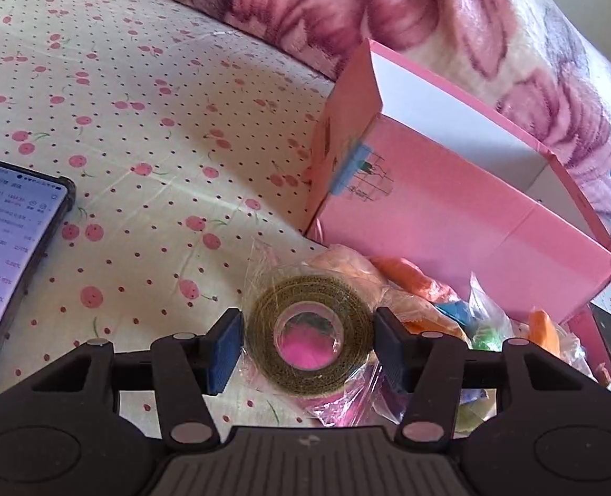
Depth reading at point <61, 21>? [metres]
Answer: 0.336
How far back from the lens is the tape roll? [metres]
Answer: 0.140
